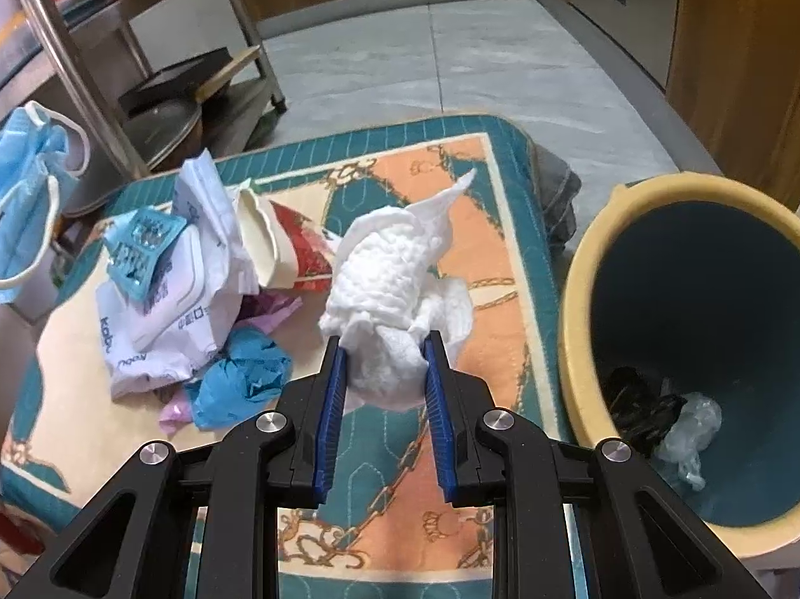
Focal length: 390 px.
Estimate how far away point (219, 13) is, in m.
1.215
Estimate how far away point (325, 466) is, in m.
0.072
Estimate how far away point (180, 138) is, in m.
0.540
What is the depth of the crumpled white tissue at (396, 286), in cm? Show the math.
Real span ≈ 6.9 cm
Endpoints: (394, 411), (398, 208)
Span in pixels = √((398 - 394)² + (411 - 208)²) = 203 px
Depth = focal length × real span / span in pixels = 390 × 6.9 / 203 = 13.3 cm
